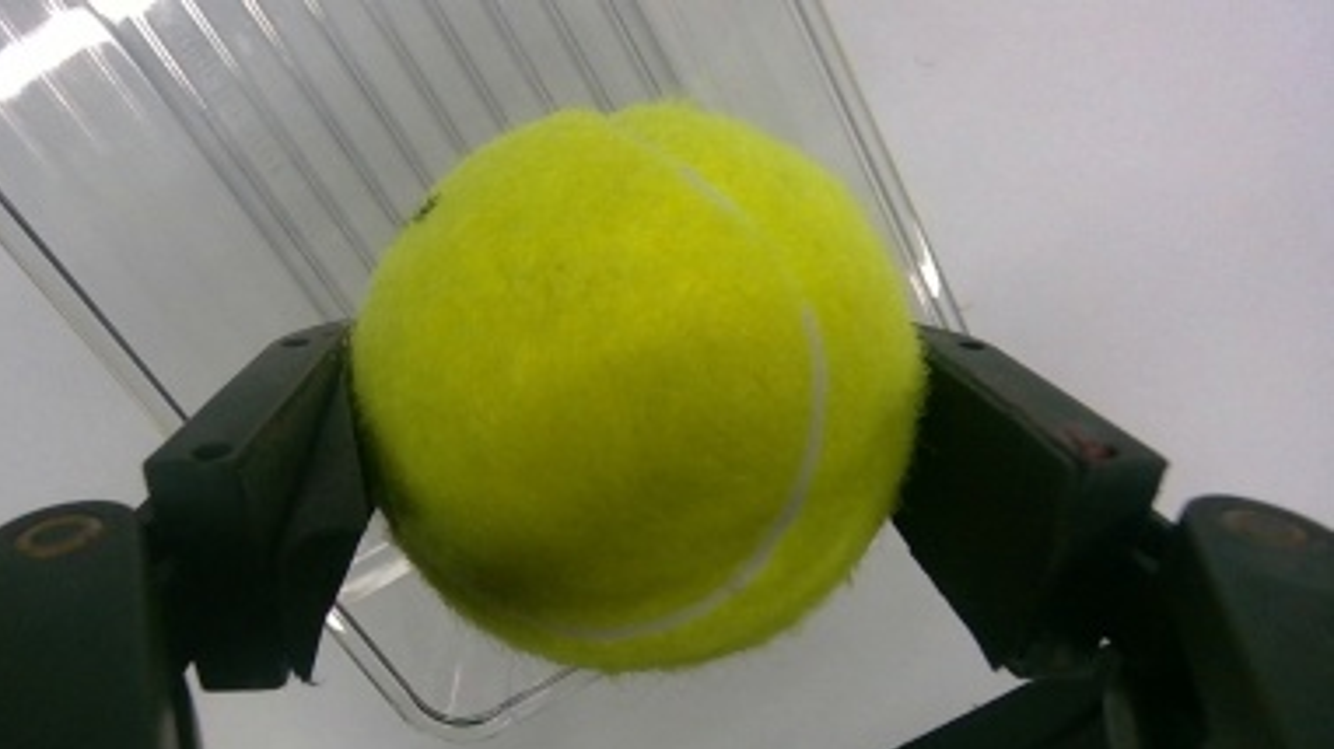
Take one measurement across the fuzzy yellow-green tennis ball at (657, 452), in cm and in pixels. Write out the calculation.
Real size: about 5.4 cm
Edges: (558, 113), (717, 654)
Size in pixels = sqrt((717 - 558)^2 + (654 - 113)^2) = 564 px
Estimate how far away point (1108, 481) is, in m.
0.07
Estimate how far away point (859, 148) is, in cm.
16.7
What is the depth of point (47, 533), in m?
0.07
